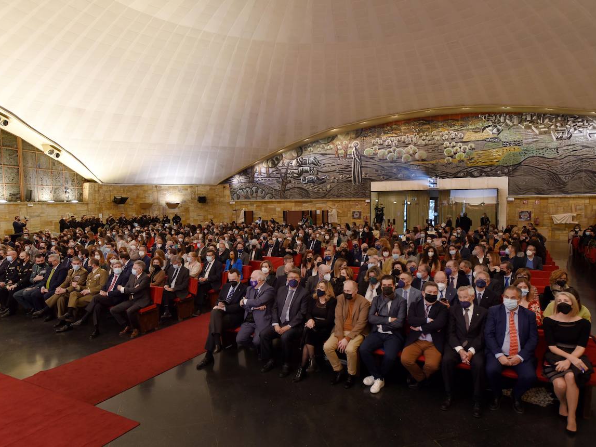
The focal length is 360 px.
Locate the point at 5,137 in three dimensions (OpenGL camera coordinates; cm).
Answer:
(-1457, 429, -1738)

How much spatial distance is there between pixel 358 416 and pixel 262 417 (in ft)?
3.13

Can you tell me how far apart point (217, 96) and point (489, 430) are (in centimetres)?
1858

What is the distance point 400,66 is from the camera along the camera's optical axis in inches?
686

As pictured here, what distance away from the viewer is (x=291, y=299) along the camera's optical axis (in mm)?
4820

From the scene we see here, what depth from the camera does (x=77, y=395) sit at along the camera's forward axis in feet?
13.0

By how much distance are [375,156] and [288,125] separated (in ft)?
18.5

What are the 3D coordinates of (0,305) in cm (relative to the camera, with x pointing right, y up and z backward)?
(-632, -174, -741)

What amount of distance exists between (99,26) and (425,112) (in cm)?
1643

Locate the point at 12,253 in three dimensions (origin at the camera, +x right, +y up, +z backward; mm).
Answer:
(-6282, -657, -7661)

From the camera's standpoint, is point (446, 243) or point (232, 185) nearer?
point (446, 243)

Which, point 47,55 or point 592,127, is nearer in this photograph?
point 47,55

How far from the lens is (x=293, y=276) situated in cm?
479

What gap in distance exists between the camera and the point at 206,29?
1483 centimetres

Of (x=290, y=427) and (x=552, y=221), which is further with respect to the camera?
(x=552, y=221)

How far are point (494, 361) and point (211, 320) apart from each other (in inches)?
137

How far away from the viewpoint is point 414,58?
16.8m

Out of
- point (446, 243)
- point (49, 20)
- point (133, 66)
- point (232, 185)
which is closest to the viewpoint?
point (446, 243)

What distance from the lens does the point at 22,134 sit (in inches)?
694

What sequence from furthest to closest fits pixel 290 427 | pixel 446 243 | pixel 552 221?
pixel 552 221 > pixel 446 243 > pixel 290 427

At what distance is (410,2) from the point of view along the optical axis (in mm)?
13560

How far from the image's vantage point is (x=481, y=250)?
7.42 meters

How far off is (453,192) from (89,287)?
1892 cm
